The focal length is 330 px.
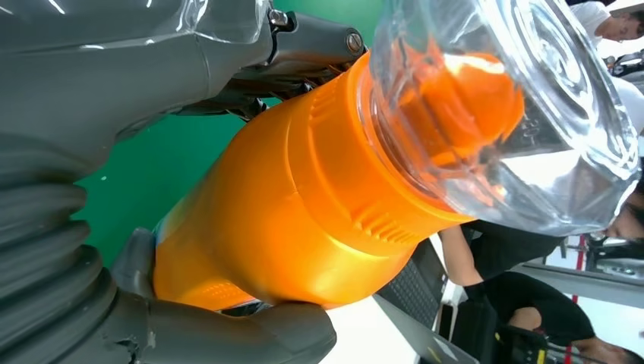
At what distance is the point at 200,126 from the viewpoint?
17.06 inches

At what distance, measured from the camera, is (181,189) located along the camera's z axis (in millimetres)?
405

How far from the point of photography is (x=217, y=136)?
454mm

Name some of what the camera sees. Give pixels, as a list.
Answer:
- orange shoulder (304, 204)
